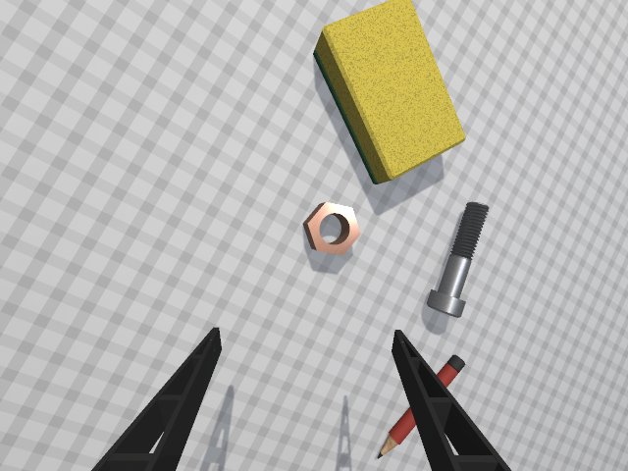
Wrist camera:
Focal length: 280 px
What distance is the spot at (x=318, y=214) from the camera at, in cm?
17.7
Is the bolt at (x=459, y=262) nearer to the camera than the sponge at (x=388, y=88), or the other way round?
sponge
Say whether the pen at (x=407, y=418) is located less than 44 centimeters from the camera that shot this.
yes
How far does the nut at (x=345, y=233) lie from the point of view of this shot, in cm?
18.9
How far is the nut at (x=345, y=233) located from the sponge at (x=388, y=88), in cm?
9.5
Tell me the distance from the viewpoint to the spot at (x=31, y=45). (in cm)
15.2
